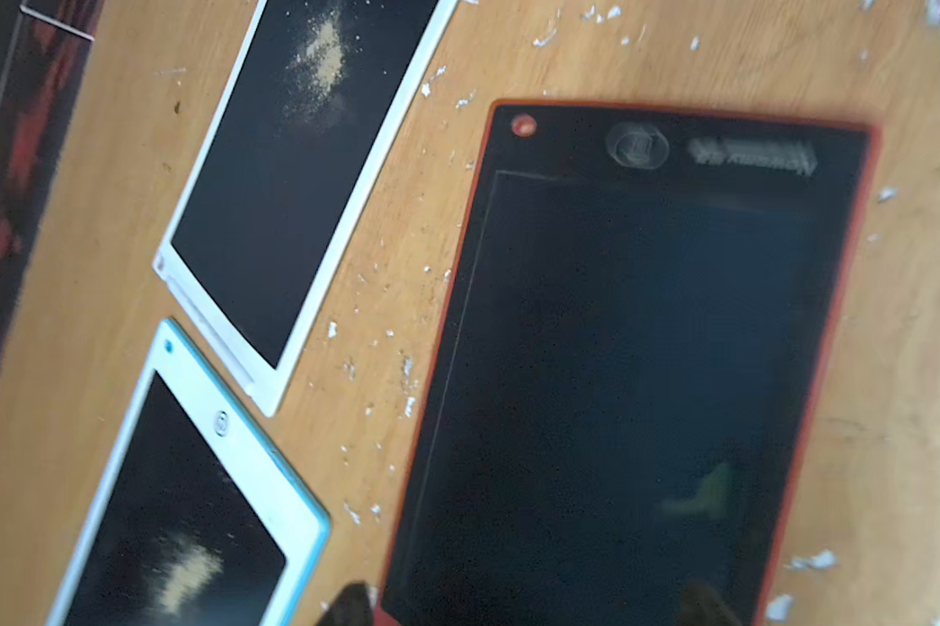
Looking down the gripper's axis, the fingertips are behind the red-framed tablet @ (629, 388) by 94 millimeters.
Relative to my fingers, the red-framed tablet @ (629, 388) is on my right.
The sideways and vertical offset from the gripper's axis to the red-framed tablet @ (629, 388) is 40 millimeters right and 27 millimeters down.
